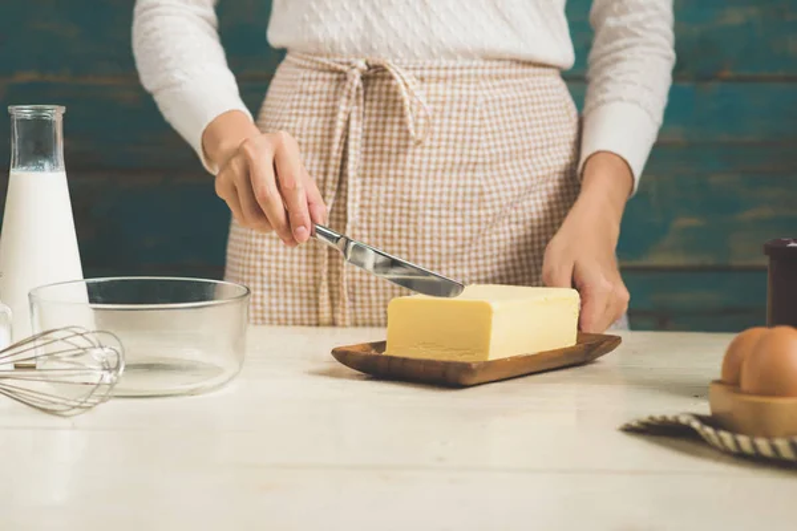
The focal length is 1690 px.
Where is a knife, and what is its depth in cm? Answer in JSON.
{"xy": [389, 266], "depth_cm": 160.9}
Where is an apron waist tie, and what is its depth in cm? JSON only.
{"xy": [352, 149], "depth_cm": 202.7}
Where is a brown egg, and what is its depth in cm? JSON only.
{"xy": [740, 353], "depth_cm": 131.8}
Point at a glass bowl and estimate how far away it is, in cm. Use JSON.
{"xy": [157, 327], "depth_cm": 142.3}
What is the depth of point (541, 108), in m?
2.098
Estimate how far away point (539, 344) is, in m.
1.578
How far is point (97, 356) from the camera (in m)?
1.419
